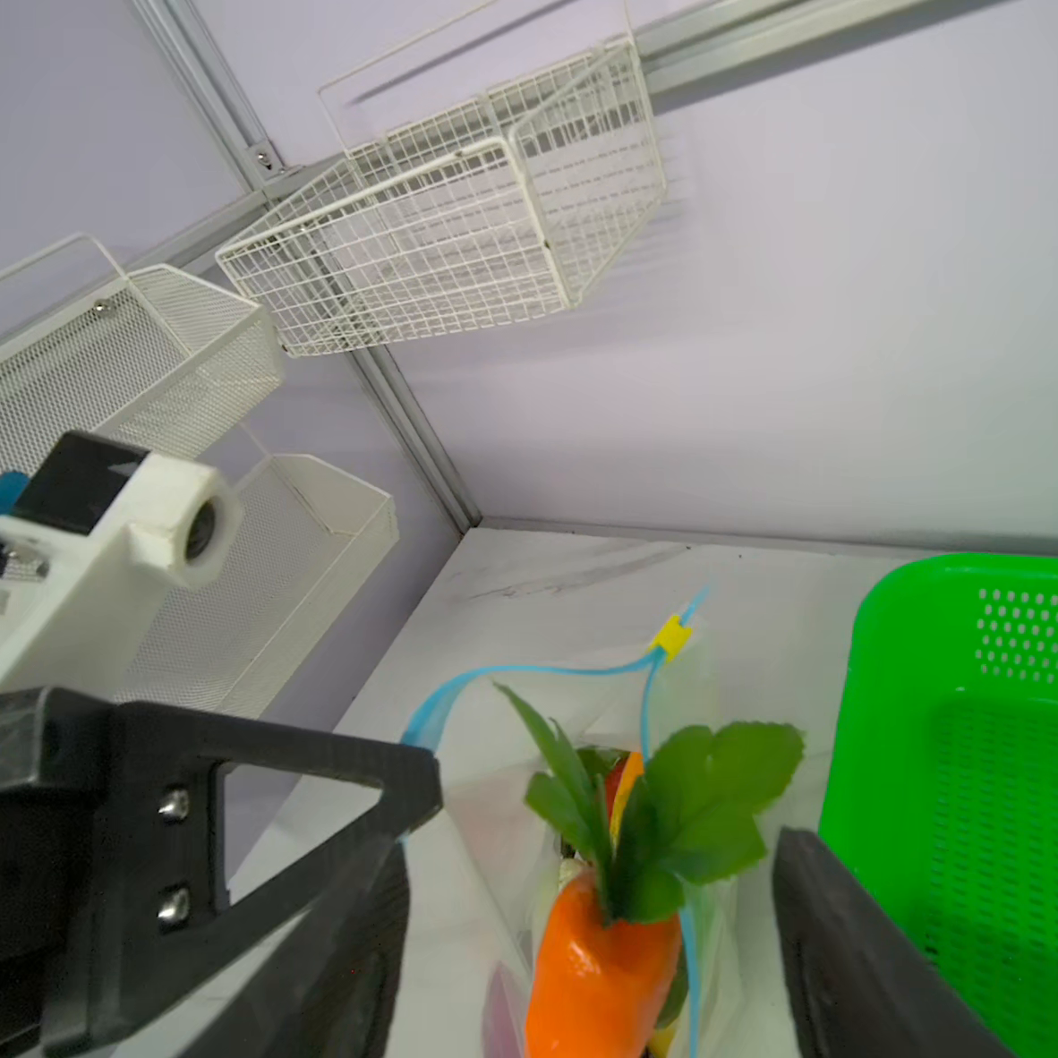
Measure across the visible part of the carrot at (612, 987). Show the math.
Real size ~ 3.5 cm
Edges: (535, 963), (663, 1003)
Size in pixels = sqrt((663 - 535)**2 + (1003 - 963)**2) = 134 px
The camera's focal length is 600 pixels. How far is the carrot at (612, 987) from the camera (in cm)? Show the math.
Depth = focal length * real size / size in pixels = 600 * 3.5 / 134 = 15.7 cm
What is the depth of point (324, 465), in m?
0.531
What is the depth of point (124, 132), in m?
0.483
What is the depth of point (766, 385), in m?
0.499
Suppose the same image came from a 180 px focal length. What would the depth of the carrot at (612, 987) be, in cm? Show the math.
Depth = focal length * real size / size in pixels = 180 * 3.5 / 134 = 4.7 cm
